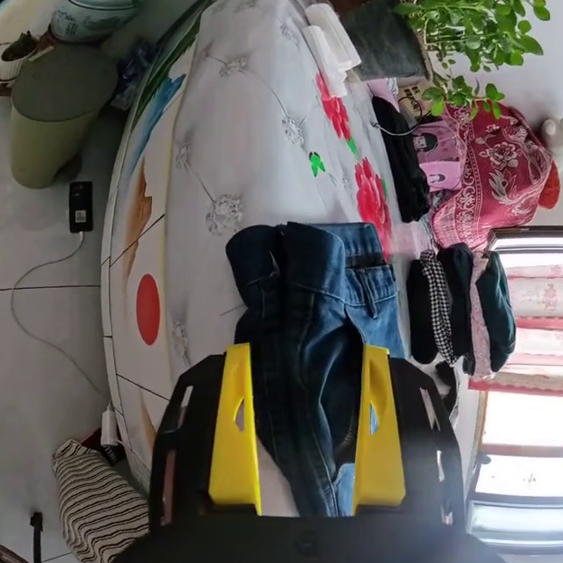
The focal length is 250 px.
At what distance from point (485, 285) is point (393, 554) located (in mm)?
664

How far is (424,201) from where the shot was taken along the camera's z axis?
2.266 feet

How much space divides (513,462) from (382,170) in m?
2.872

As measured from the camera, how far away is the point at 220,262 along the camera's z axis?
0.206m

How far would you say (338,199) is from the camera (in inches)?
12.85

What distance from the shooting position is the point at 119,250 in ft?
1.471

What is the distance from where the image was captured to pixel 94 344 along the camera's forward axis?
2.332ft

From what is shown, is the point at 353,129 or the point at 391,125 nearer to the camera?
the point at 353,129

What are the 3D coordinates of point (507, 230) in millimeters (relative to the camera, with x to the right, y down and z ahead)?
(1374, -418, 1203)

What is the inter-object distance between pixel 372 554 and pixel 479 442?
8.701 ft

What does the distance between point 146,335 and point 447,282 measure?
0.691 meters

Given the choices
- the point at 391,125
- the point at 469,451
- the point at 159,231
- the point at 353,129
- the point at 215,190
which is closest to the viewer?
the point at 215,190

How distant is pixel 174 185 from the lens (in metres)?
0.280

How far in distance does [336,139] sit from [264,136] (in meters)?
0.178

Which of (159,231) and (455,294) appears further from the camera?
(455,294)

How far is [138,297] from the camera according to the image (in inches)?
13.63

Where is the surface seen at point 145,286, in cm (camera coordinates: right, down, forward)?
(-18.6, -0.1, 32.8)

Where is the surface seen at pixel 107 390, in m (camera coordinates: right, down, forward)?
(-0.601, 0.321, 0.697)

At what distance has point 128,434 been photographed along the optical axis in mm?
434

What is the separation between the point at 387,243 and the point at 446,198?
0.782 meters

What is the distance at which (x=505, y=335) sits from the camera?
1.571 ft

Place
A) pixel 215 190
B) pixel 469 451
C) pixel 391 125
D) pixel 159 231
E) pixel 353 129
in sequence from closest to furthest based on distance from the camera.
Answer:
pixel 215 190, pixel 159 231, pixel 353 129, pixel 391 125, pixel 469 451
